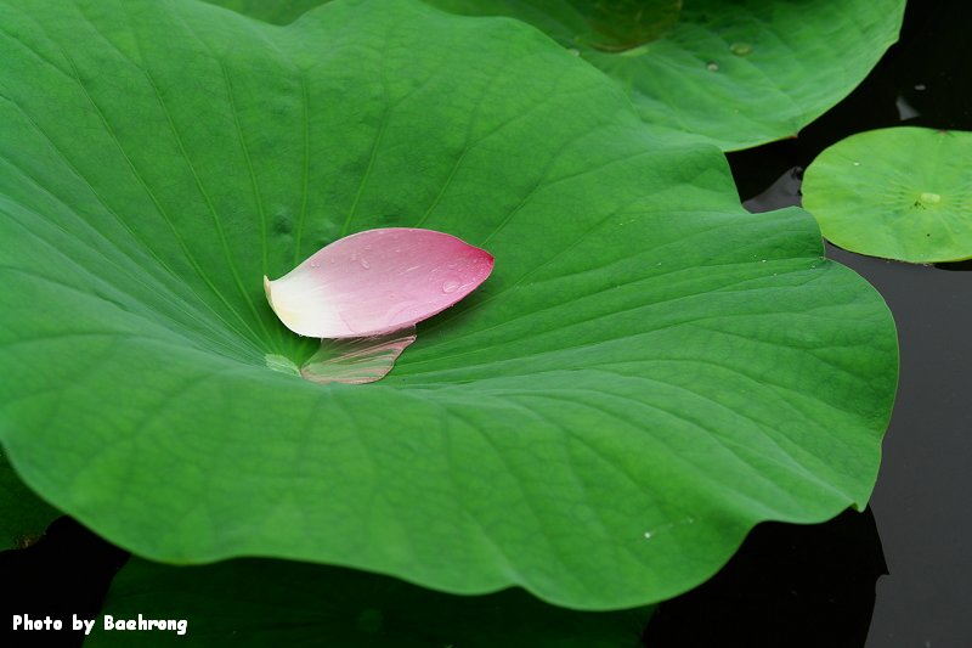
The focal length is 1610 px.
What gripper opening do I need for the pink lotus petal at (x=376, y=283)?
Answer:
Somewhere near 4.5 cm.
In the real world, how long is the pink lotus petal at (x=376, y=283)?
Answer:
I'd say 10.0 cm.
Depth estimate for the pink lotus petal at (x=376, y=283), please.
Answer:
71.0 cm, roughly.
